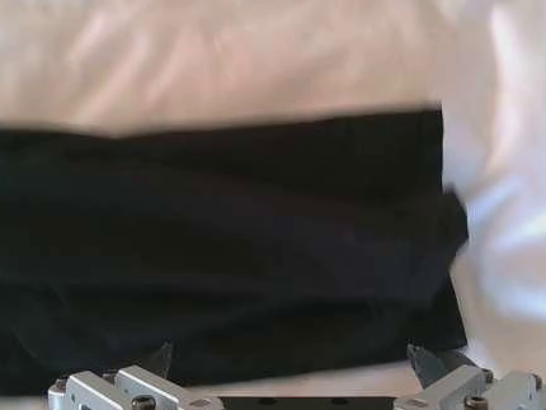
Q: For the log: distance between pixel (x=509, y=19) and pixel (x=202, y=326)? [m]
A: 0.30m
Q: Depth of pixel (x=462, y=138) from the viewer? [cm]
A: 32cm
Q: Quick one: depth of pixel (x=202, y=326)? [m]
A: 0.27m
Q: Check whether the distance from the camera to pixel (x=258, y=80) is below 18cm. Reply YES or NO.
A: NO
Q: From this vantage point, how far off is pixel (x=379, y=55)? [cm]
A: 35cm
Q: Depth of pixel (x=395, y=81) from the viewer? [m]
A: 0.34m
